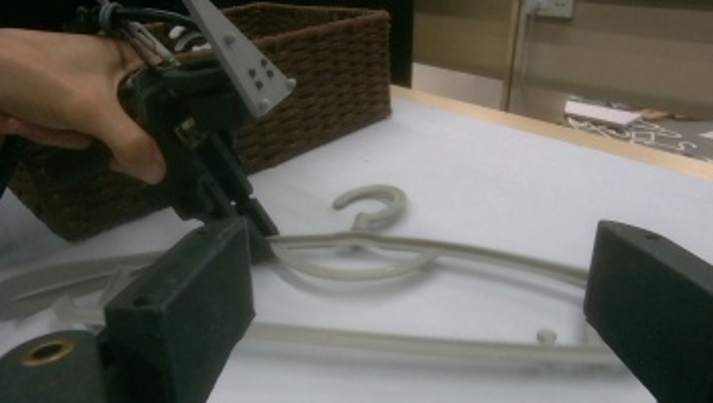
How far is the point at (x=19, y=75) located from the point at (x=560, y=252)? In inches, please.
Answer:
13.6 in
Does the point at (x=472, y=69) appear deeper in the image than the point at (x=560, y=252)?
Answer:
yes
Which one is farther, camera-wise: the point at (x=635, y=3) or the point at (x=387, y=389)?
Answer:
the point at (x=635, y=3)
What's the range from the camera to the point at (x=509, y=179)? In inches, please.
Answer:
15.9 in
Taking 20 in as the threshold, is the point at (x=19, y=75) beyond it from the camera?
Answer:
no
